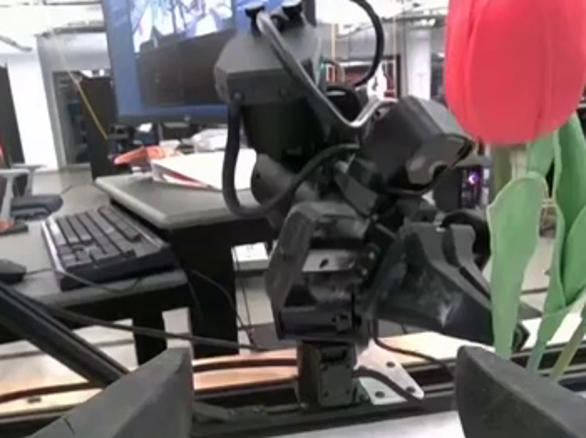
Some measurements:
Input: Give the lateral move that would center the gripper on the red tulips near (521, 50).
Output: Roughly 1.7 in right for the red tulips near (521, 50).
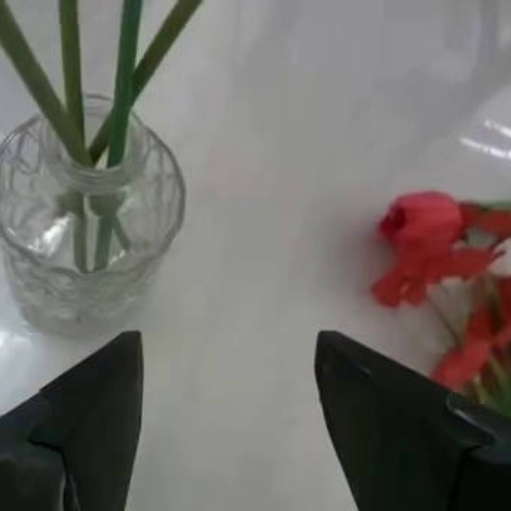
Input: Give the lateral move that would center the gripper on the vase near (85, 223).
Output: Roughly 1.6 in left for the vase near (85, 223).
